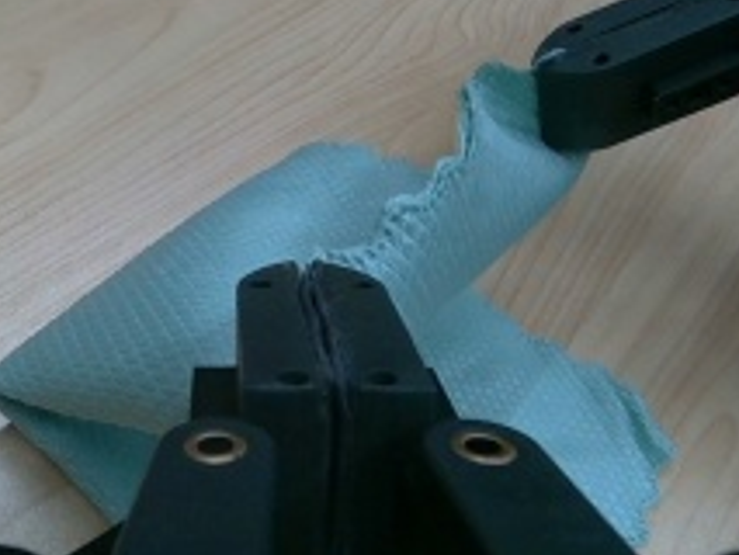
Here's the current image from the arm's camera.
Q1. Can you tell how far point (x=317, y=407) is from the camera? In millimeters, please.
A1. 80 millimeters

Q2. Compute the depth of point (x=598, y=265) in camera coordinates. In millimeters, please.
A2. 264 millimeters

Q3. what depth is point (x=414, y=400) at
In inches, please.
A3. 3.2 inches

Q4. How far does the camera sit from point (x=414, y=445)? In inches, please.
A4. 3.0 inches

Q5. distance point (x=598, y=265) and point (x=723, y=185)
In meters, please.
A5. 0.089 meters

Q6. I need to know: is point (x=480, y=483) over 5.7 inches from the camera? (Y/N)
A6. N

